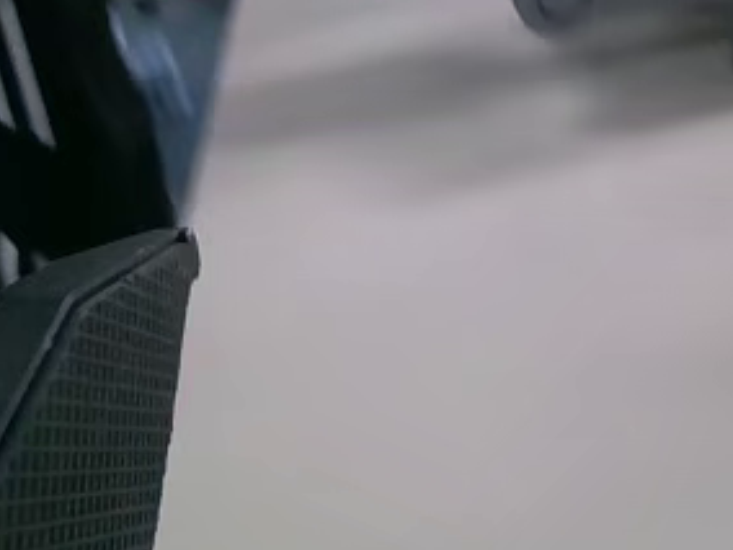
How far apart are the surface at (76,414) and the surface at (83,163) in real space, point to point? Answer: They're about 83.7 cm apart.
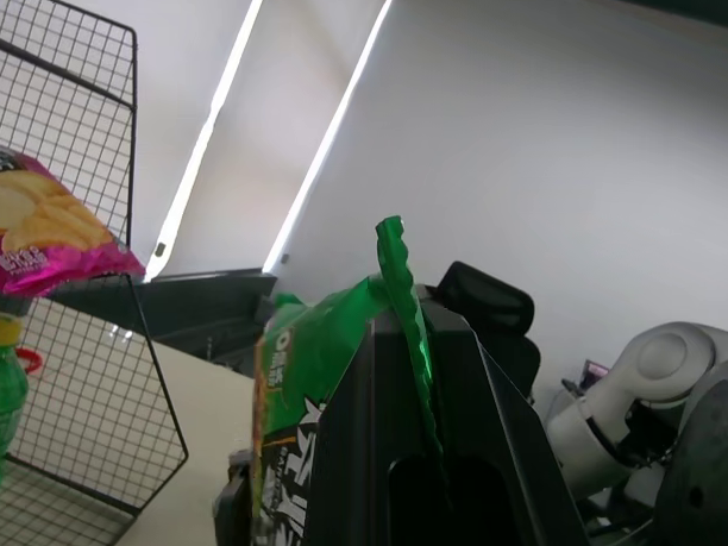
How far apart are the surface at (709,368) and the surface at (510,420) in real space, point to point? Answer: They're about 29.5 cm apart.
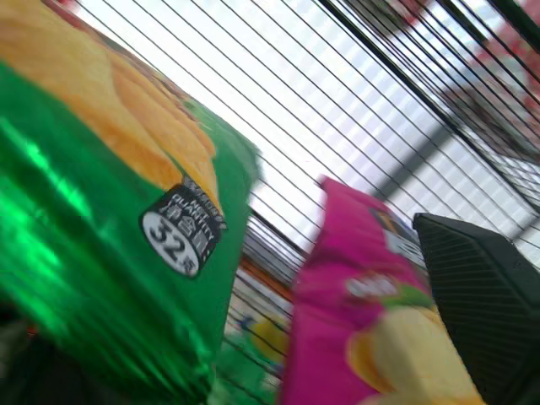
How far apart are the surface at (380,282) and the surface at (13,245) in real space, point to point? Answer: They're about 15.1 cm apart.
